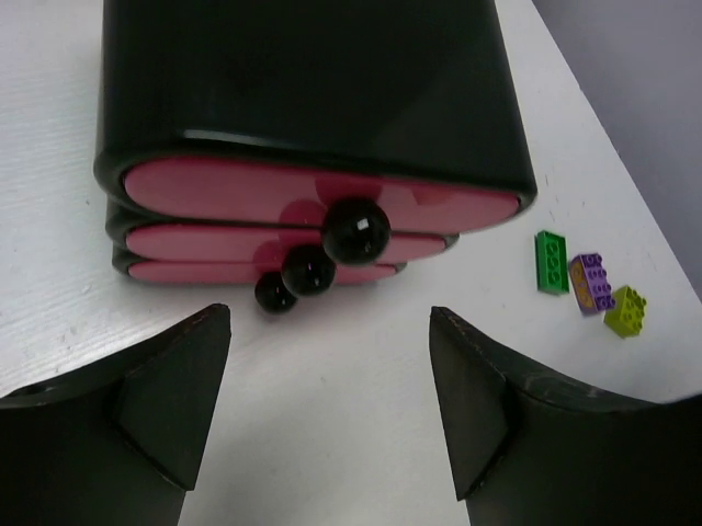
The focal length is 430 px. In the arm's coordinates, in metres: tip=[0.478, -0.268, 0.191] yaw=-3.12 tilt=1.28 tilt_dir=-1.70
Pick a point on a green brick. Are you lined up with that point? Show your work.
Green brick: pixel (552, 258)
Where the gripper would land if lowered vertically: (227, 371)
Offset right in the picture ≈ 0.315 m
Offset up in the picture ≈ 0.129 m
Picture right, in the arm's axes = (cos(yaw), sin(yaw)) = (cos(-3.12), sin(-3.12)) = (-1.000, -0.022)
Picture up, in the arm's axes = (-sin(yaw), cos(yaw)) = (0.022, -1.000)
Move = offset right · picture right + offset up · picture up = 0.315 · (-1.000, -0.022) + 0.129 · (0.022, -1.000) = (-0.312, -0.136) m
Target = tip + move = (0.478, -0.268) + (-0.312, -0.136) = (0.166, -0.404) m
Length of the move = √((-0.312)² + (-0.136)²) = 0.340 m
Lined up (within 0.02 m)? 0.340 ≥ 0.02, so no
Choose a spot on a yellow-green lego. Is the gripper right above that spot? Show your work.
Yellow-green lego: pixel (625, 318)
Where the gripper would land if lowered vertically: (227, 371)
Offset right in the picture ≈ 0.405 m
Offset up in the picture ≈ 0.073 m
Picture right, in the arm's axes = (cos(yaw), sin(yaw)) = (cos(-3.12), sin(-3.12)) = (-1.000, -0.022)
Picture up, in the arm's axes = (-sin(yaw), cos(yaw)) = (0.022, -1.000)
Move = offset right · picture right + offset up · picture up = 0.405 · (-1.000, -0.022) + 0.073 · (0.022, -1.000) = (-0.403, -0.082) m
Target = tip + move = (0.478, -0.268) + (-0.403, -0.082) = (0.075, -0.350) m
Length of the move = √((-0.403)² + (-0.082)²) = 0.411 m
Lined up (within 0.02 m)? 0.411 ≥ 0.02, so no
